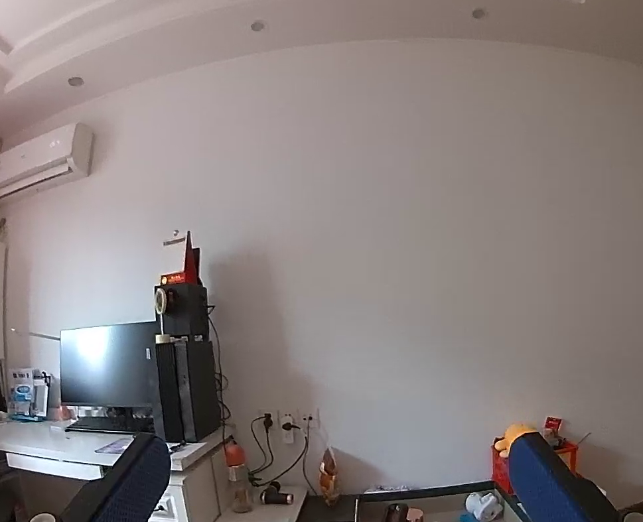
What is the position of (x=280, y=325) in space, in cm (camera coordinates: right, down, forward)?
(-17.1, 26.3, 167.0)

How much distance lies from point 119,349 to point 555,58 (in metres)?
2.672

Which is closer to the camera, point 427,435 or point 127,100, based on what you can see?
point 427,435

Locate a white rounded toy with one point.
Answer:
[482, 504]

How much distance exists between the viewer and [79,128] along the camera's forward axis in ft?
6.175

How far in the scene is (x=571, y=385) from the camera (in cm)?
149.0

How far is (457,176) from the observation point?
174.1cm

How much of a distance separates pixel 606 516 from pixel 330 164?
5.955 feet

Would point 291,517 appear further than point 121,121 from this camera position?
No

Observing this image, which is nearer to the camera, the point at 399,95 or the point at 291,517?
the point at 291,517

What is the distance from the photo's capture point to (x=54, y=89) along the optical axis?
73.69 inches

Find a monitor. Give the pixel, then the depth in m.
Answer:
(107, 365), 1.551 m

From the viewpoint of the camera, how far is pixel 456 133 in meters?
1.786

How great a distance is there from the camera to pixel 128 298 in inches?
69.82

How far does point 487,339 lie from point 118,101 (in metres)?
2.304

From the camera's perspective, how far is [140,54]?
71.43 inches

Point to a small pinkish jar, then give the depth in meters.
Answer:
(416,521), 0.552 meters

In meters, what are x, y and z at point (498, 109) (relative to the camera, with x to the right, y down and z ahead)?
(0.854, -0.773, 1.798)

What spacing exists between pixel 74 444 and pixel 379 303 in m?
1.348

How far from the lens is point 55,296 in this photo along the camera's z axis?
6.013 feet

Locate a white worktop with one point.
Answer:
[41, 444]
